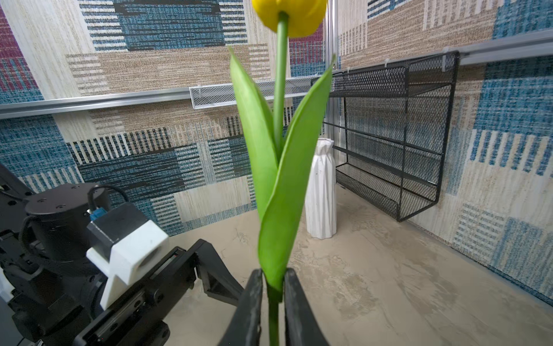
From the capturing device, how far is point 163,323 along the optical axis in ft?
0.673

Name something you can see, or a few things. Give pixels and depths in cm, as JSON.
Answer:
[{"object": "yellow tulip", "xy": [278, 179], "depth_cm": 7.8}]

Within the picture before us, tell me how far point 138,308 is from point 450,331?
439 mm

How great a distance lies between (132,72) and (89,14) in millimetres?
133

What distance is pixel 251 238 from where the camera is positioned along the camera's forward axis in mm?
562

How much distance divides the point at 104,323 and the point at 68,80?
0.593 metres

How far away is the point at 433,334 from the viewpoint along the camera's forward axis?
0.998ft

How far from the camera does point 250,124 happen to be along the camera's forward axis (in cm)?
8.4

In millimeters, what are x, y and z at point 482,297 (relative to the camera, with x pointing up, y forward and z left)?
(-210, 343, -370)

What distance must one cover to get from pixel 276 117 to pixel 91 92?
0.659 m

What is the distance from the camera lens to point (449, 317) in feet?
1.059

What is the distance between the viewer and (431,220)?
50.2 cm

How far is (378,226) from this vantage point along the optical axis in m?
0.537

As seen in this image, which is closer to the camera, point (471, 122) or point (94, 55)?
point (471, 122)

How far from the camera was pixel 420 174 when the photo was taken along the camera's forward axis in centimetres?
49.2

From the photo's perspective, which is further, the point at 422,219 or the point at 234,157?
the point at 234,157

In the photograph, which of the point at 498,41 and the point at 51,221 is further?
the point at 498,41

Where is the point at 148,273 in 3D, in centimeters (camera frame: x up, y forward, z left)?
(-9.6, 19.5, 12.5)
